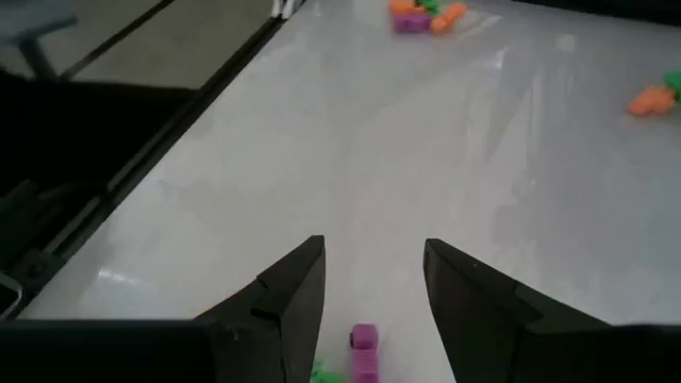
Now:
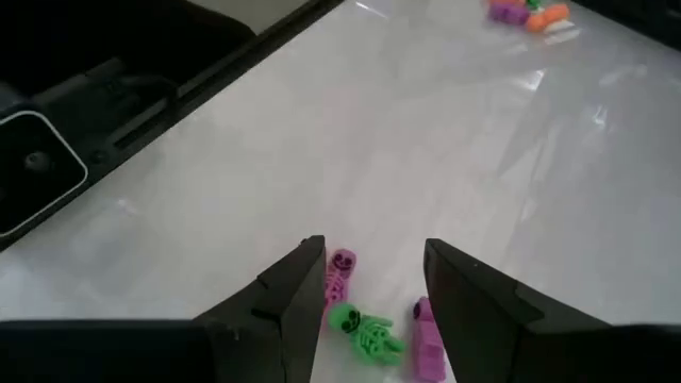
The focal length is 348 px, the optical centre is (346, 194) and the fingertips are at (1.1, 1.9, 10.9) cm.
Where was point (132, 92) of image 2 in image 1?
[56, 202]
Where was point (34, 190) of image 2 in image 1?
out of view
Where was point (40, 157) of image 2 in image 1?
out of view
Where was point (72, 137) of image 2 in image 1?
[9, 261]
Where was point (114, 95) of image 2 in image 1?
[37, 211]
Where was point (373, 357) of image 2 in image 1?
out of view
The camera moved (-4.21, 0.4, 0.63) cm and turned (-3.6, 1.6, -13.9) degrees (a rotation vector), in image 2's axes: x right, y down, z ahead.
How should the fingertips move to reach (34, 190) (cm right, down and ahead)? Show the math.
Same point in image 1: out of view, so can't triangulate
Depth by eye ≈ 14.2 cm
Right of the camera ≈ -12.9 cm
Down from the camera ≈ -0.1 cm
From the fingertips = (right, down, depth) − fingertips = (-12.9, -0.1, 14.2) − (1.1, 1.9, 10.9) = (-14.0, -2.0, 3.3) cm
Between the fingers? no
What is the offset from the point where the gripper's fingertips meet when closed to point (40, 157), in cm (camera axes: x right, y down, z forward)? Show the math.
Same point in image 1: out of view, so can't triangulate
Depth by eye ≈ 14.0 cm
Right of the camera ≈ -12.5 cm
Down from the camera ≈ -1.5 cm
From the fingertips = (right, down, depth) − fingertips = (-12.5, -1.5, 14.0) − (1.1, 1.9, 10.9) = (-13.6, -3.4, 3.1) cm
Between the fingers? no
